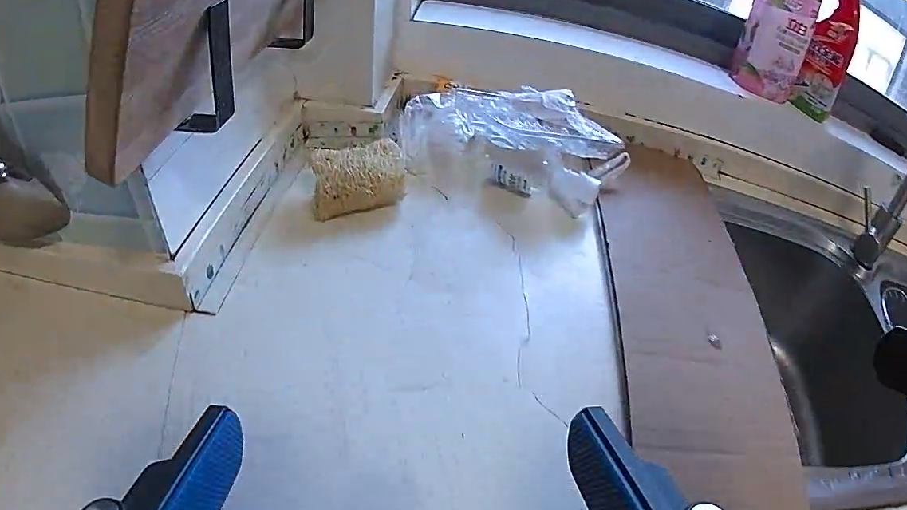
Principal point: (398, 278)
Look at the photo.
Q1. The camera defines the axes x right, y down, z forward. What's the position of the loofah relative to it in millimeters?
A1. [-34, -90, 420]

